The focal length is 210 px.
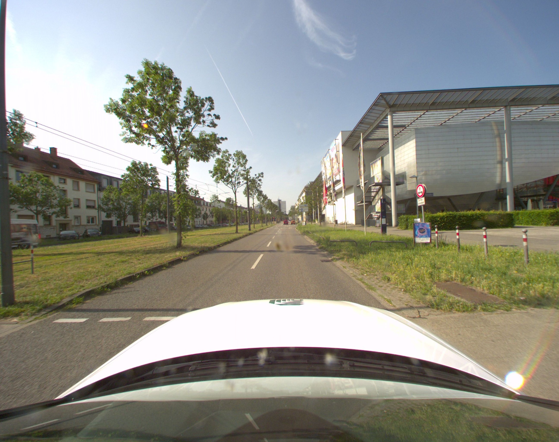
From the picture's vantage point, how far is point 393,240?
462 inches

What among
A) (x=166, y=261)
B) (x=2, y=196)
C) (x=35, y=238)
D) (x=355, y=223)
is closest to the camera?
(x=2, y=196)

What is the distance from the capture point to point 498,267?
5323 millimetres

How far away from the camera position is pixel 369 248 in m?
9.23

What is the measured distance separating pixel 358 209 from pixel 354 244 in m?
36.2

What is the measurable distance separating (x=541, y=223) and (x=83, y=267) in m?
32.3

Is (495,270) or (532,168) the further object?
(532,168)

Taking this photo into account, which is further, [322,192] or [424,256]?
[322,192]

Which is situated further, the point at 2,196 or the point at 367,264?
the point at 367,264

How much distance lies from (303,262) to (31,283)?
7504 millimetres

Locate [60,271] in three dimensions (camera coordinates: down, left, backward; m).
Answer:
(1.61, 7.06, -6.64)

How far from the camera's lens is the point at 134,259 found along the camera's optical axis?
8478 mm

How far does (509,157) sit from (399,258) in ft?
119

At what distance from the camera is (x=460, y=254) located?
7.25 m

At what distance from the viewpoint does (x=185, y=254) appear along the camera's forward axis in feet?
29.6

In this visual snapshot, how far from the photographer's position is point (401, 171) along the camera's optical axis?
33162 millimetres

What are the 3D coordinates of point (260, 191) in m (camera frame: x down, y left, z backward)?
(-4.96, 3.97, -36.69)

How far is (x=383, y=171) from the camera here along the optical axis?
31.9 meters

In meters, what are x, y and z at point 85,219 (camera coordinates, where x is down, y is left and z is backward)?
(-0.12, 37.00, -39.20)

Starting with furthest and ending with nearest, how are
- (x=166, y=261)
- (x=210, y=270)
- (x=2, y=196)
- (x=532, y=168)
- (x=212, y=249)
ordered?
(x=532, y=168) > (x=212, y=249) > (x=166, y=261) > (x=210, y=270) > (x=2, y=196)

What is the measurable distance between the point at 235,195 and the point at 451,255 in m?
20.6

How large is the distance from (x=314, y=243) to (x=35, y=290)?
38.3ft

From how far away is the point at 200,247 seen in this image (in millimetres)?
11187
